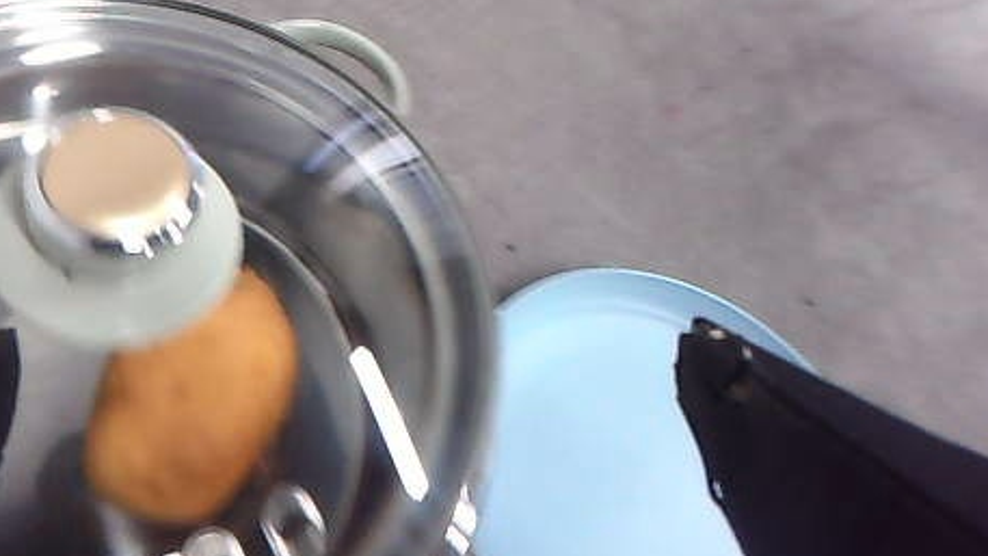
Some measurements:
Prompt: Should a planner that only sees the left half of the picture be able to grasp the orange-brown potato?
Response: yes

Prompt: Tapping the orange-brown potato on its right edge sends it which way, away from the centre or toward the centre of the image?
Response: away from the centre

